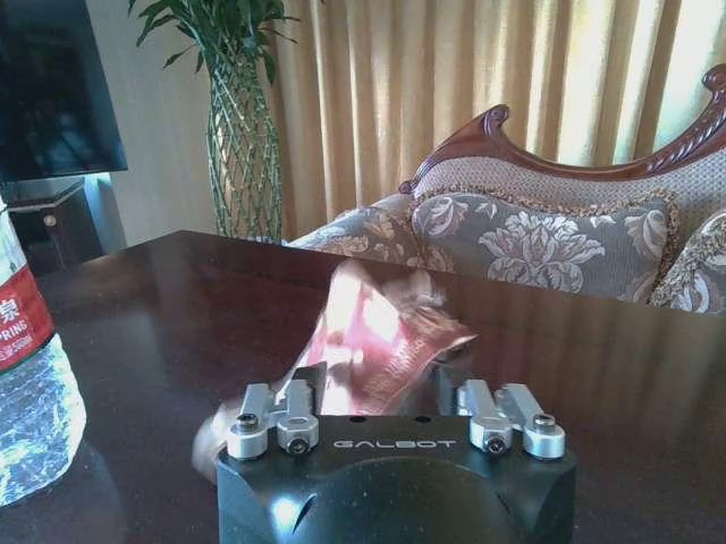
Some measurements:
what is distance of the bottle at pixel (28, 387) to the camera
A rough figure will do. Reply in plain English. The bottle at pixel (28, 387) appears at a camera distance of 181mm.
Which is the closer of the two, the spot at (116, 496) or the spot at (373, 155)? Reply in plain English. The spot at (116, 496) and the spot at (373, 155) differ in depth, and the closer of them is the spot at (116, 496).
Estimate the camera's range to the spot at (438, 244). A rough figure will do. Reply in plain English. Looking through the camera, the spot at (438, 244) is about 1316mm away.
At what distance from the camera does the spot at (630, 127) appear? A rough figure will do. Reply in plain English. The estimated depth of the spot at (630, 127) from the camera is 1695mm.
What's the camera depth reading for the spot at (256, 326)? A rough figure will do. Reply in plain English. From the lens, the spot at (256, 326) is about 332mm away.
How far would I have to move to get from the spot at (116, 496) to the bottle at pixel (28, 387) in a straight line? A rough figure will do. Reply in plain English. The direct distance between the spot at (116, 496) and the bottle at pixel (28, 387) works out to 60mm.
